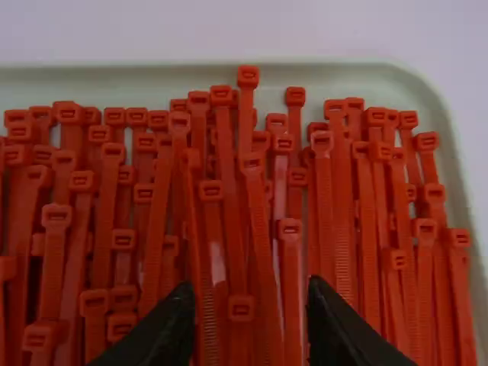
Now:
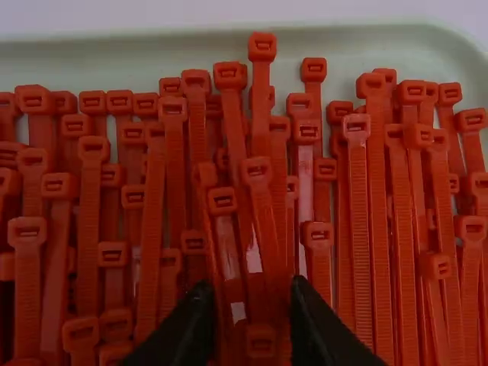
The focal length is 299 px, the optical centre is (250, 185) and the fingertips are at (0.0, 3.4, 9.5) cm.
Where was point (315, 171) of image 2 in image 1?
[288, 177]
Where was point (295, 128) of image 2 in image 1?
[273, 141]
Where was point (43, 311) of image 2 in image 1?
[65, 282]
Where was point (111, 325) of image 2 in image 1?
[119, 298]
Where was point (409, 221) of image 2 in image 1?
[373, 221]
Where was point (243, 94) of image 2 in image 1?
[234, 113]
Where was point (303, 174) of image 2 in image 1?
[278, 179]
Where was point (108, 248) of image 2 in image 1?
[121, 234]
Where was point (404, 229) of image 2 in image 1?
[368, 227]
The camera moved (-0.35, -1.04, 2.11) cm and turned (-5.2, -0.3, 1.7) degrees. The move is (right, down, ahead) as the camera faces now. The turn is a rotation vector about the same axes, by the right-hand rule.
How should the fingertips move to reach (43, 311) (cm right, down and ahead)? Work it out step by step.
Match in image 1: (65, 282)
Lens distortion: small
Without the rotation = (65, 282) rotated by (5.2, 0.3, -1.7) degrees = (74, 258)
Parallax in y = 258 - 311 = -53 px
Pixels from centre = 258 - 185 = 73 px
Depth = (focal length · move down - pixels from centre · move ahead) / parallax = (299 · (-1.04) - 73 · 2.11) / (-53) = (-310.96 - 154.03) / (-53) = -464.99 / (-53) = 8.8 cm
Right of the camera = (x - centre x) · depth / focal length = (43 - 250) · 8.8 / 299 = -6.1 cm
Down from the camera = (y - centre y) · depth / focal length = (311 - 185) · 8.8 / 299 = 3.7 cm
Offset = (right, down, depth) - fingertips = (-6.1, 3.7, 8.8) - (0.0, 3.4, 9.5) = (-6.1, 0.3, -0.7) cm
Would the fingertips close on that exact spot? no
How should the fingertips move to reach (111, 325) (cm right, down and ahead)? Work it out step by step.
Match in image 1: (119, 298)
Lens distortion: small
Without the rotation = (119, 298) rotated by (5.2, 0.3, -1.7) degrees = (128, 271)
Parallax in y = 271 - 325 = -54 px
Pixels from centre = 271 - 185 = 86 px
Depth = (focal length · move down - pixels from centre · move ahead) / parallax = (299 · (-1.04) - 86 · 2.11) / (-54) = (-310.96 - 181.46) / (-54) = -492.42 / (-54) = 9.1 cm
Right of the camera = (x - centre x) · depth / focal length = (111 - 250) · 9.1 / 299 = -4.2 cm
Down from the camera = (y - centre y) · depth / focal length = (325 - 185) · 9.1 / 299 = 4.3 cm
Offset = (right, down, depth) - fingertips = (-4.2, 4.3, 9.1) - (0.0, 3.4, 9.5) = (-4.2, 0.9, -0.4) cm
Would the fingertips close on that exact spot? maybe
